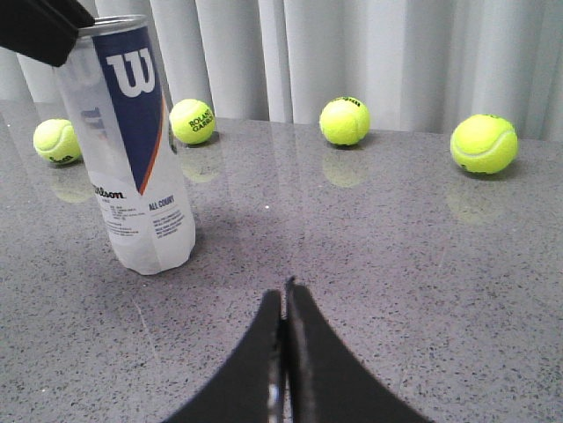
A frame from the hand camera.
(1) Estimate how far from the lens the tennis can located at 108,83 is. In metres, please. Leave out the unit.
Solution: 0.286
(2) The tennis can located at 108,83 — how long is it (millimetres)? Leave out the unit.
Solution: 205
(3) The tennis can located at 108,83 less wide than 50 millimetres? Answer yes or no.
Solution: no
